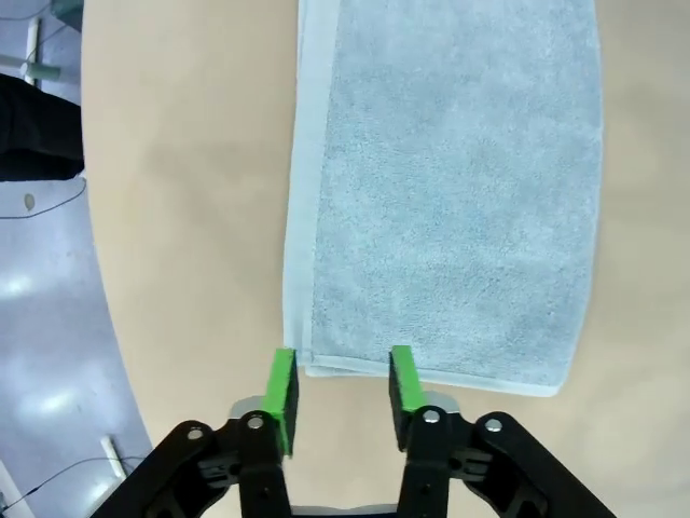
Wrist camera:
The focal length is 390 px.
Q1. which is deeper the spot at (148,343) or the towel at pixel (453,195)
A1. spot at (148,343)

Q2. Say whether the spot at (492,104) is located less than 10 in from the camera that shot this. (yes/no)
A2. yes

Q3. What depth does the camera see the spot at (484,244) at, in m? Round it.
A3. 0.21

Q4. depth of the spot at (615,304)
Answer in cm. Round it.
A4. 20

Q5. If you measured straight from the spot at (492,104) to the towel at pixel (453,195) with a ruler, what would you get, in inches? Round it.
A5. 2

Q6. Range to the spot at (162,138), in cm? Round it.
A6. 22

